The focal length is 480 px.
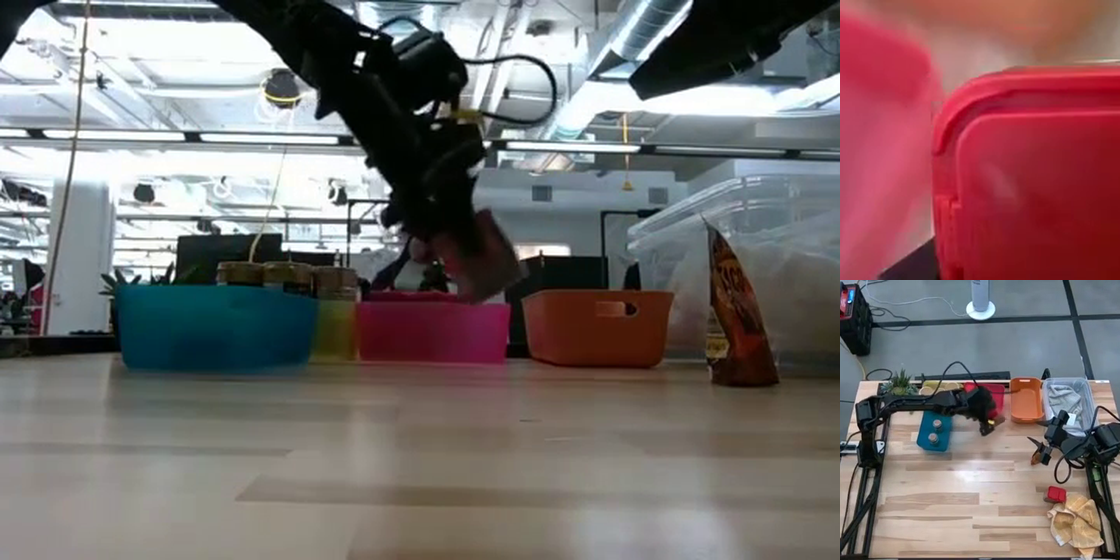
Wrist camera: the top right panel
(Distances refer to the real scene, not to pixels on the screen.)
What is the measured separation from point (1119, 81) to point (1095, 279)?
2.9 centimetres

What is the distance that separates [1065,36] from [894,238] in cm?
12.4

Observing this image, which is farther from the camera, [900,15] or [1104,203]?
[900,15]

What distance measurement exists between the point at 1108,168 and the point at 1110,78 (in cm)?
1.3

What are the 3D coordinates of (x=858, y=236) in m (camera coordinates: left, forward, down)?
(0.054, 0.223, 0.044)

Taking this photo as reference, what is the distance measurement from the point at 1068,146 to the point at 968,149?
14 millimetres

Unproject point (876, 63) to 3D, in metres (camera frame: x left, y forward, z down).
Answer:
(0.050, 0.244, -0.037)

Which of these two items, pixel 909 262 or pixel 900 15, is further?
pixel 900 15

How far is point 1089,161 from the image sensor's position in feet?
0.22

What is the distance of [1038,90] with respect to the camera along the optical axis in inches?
2.72

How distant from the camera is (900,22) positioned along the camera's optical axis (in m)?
0.25

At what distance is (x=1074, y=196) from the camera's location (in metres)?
0.07

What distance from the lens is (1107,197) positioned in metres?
0.07

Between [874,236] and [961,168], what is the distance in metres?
0.16

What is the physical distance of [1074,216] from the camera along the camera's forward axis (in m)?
0.07

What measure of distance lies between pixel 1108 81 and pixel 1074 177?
1.4 cm

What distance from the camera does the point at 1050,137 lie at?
68 millimetres

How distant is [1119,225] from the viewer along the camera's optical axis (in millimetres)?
67

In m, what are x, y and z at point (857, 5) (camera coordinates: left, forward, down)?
(0.062, 0.258, -0.069)

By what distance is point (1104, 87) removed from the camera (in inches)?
2.63

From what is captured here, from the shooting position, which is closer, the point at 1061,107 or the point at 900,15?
the point at 1061,107
